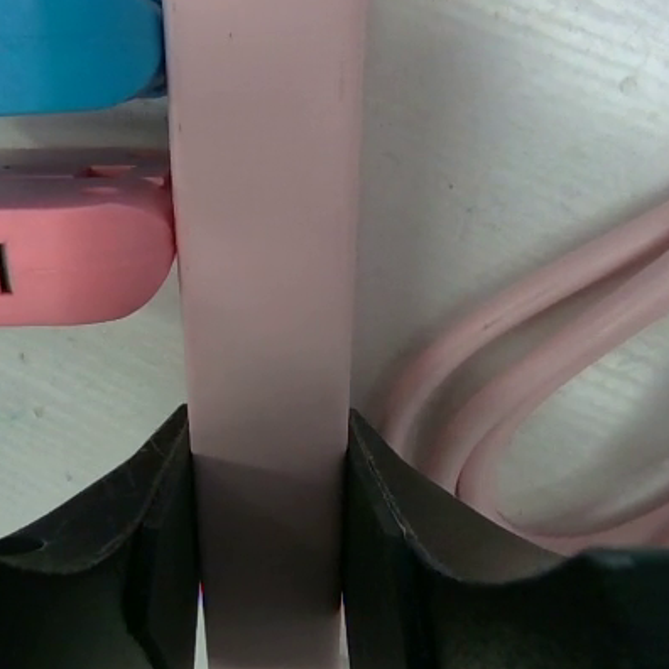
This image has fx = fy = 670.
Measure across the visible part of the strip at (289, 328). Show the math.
True span ≈ 2.6 cm
Edge pixels: (184, 328), (352, 328)
Span in pixels = 352 - 184 = 168 px
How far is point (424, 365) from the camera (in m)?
0.148
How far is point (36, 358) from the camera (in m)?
0.173
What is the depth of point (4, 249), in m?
0.087
